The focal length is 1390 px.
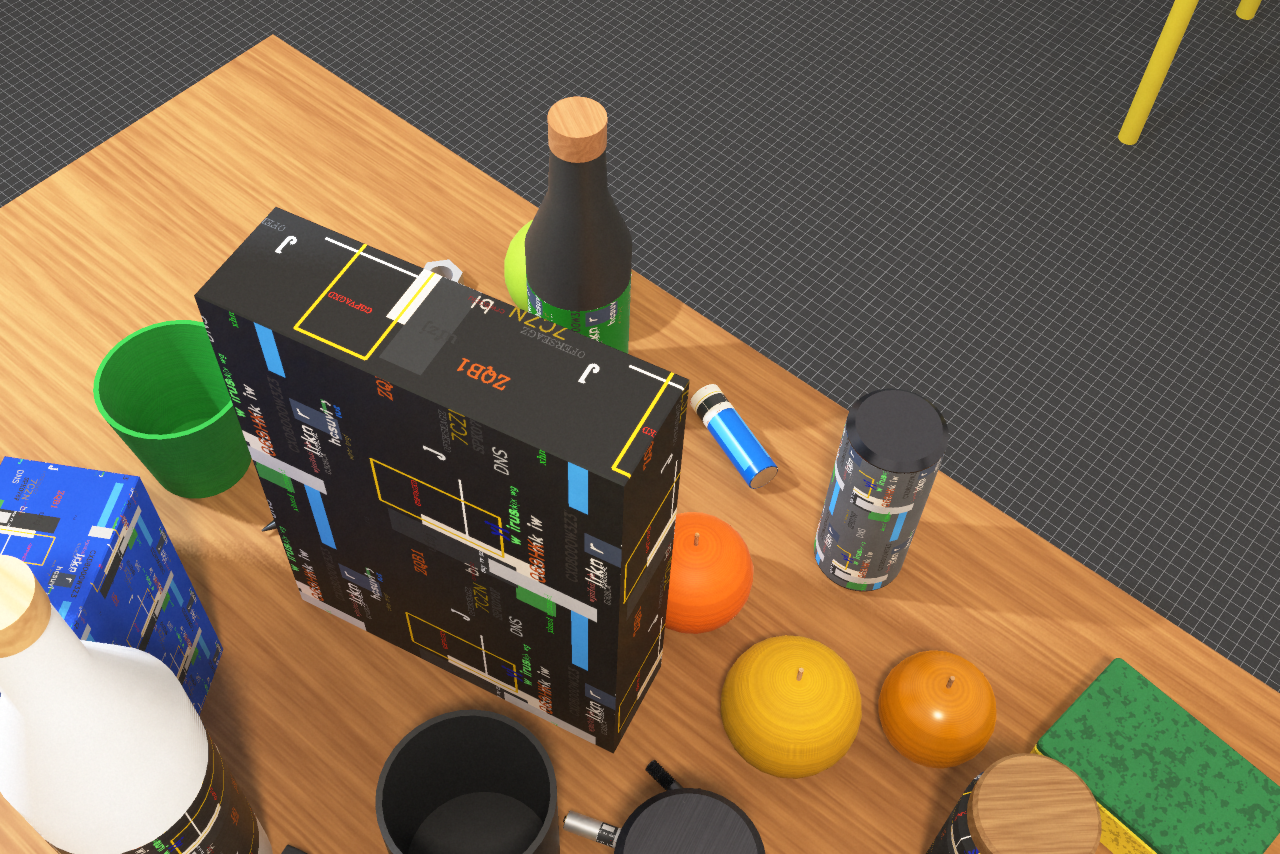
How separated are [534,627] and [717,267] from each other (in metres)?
1.238

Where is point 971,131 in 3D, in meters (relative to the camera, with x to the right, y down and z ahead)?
(0.484, -0.431, 2.024)

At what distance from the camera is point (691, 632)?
765 millimetres

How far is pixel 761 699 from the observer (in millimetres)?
700

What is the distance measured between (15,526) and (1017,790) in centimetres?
45.7

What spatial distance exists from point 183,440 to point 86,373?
0.526ft

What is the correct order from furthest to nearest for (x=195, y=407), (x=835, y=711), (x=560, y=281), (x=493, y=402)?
(x=195, y=407) → (x=560, y=281) → (x=835, y=711) → (x=493, y=402)

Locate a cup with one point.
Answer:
(172, 399)

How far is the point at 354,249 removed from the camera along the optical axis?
59.1cm

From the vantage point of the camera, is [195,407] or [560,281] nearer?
[560,281]

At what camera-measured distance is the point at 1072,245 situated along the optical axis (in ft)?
6.233

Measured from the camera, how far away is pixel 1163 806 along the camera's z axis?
699mm

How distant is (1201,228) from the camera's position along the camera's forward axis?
1.926 m

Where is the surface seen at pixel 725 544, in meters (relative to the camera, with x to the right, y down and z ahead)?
(0.047, 0.064, 0.755)

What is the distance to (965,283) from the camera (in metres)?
1.854

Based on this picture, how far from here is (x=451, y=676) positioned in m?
0.770

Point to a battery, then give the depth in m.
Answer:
(733, 436), 0.844 m

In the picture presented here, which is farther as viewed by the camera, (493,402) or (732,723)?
(732,723)

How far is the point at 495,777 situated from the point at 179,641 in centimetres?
17.5
